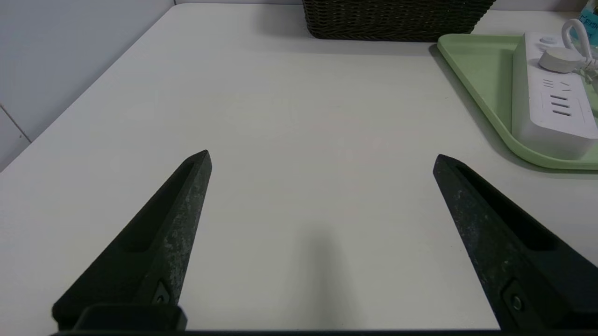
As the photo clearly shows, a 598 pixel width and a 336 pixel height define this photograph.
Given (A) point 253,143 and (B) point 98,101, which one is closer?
(A) point 253,143

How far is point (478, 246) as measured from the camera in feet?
0.311

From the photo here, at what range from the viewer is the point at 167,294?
7.8cm

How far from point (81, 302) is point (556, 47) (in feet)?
1.384

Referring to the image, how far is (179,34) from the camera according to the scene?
17.76 inches

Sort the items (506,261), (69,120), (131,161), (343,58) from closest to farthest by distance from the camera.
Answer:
(506,261), (131,161), (69,120), (343,58)

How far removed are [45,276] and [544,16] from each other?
75.0 centimetres

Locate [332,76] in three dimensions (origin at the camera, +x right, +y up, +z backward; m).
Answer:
(0.040, 0.110, -0.355)

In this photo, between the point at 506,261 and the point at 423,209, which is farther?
the point at 423,209

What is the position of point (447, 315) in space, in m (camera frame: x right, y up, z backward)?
(0.082, -0.080, -0.164)

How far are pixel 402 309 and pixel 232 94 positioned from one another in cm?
26.1

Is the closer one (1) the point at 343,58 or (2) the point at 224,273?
(2) the point at 224,273

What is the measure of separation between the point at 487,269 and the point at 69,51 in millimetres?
404

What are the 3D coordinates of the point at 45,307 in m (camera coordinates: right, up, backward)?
(-0.141, -0.076, -0.166)

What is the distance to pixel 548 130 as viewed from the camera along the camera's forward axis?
23.4 centimetres

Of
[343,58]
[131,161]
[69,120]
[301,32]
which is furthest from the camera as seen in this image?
[301,32]

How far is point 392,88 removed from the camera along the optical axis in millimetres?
336

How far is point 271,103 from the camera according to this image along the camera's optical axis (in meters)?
0.313

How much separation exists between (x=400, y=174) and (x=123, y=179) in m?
0.219

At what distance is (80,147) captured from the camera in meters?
0.263

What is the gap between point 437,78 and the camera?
1.163 feet

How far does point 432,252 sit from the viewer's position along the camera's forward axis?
7.50 inches
